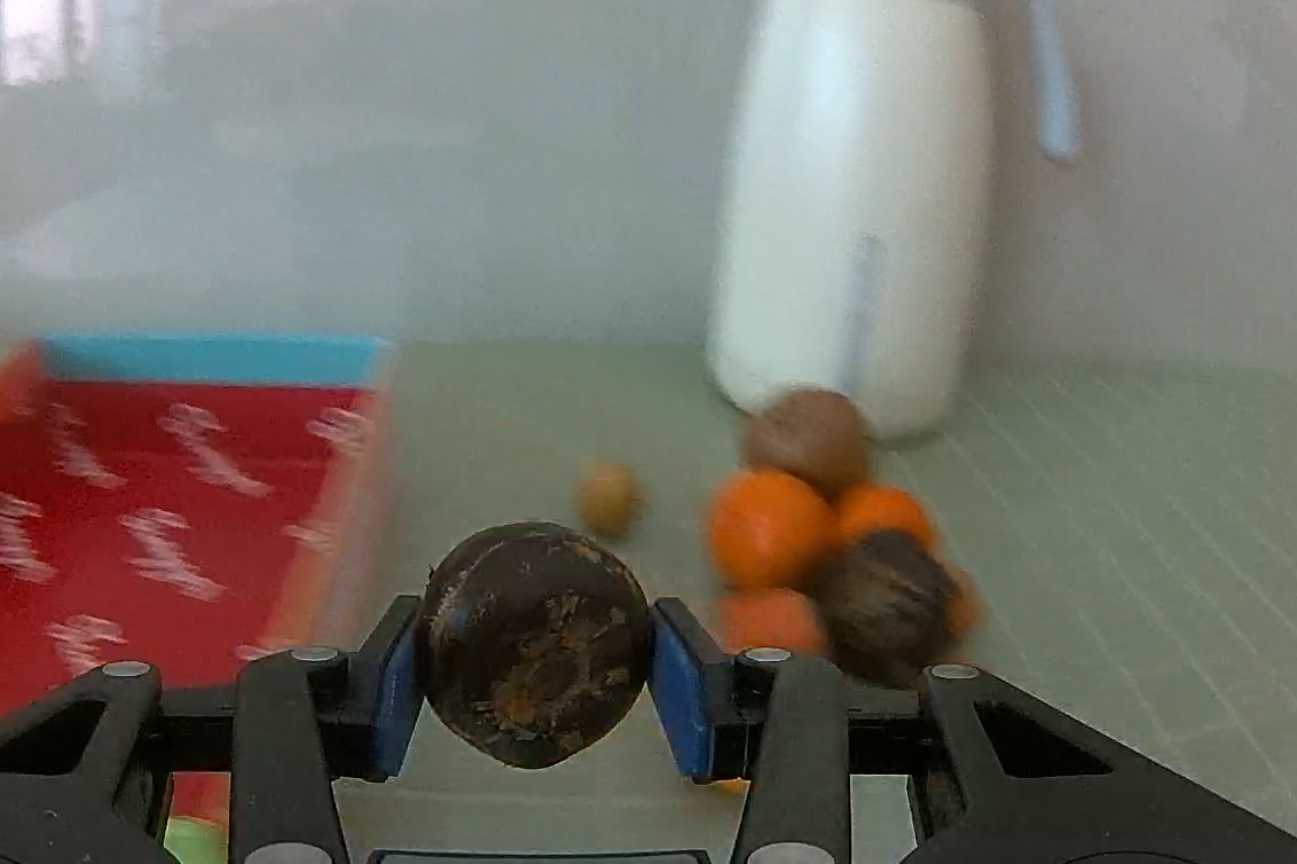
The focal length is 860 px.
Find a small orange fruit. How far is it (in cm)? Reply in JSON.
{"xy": [767, 521], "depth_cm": 27.1}
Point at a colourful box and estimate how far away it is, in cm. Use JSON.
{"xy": [174, 507], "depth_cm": 31.8}
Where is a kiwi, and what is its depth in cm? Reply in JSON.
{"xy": [811, 433], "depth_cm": 29.1}
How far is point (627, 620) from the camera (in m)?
0.122
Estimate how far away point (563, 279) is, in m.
0.489
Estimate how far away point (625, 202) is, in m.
0.470
